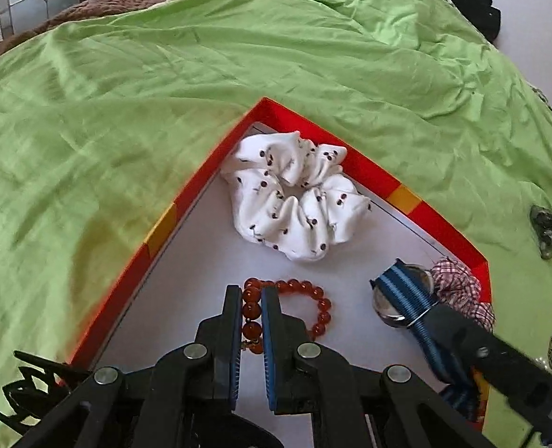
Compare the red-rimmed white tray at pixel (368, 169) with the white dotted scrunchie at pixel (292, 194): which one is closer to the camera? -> The white dotted scrunchie is closer to the camera.
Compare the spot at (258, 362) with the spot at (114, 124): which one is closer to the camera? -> The spot at (258, 362) is closer to the camera.
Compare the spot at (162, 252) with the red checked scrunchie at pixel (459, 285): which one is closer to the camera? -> The spot at (162, 252) is closer to the camera.
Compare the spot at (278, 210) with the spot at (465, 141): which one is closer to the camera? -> The spot at (278, 210) is closer to the camera.
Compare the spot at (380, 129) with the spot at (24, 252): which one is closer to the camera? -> The spot at (24, 252) is closer to the camera.
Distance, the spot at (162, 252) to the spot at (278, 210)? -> ~6.7 cm
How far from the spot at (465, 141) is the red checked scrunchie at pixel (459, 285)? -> Around 35.0 cm, point to point.
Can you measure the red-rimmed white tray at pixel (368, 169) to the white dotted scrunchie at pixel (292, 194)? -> I get 8.2 cm.
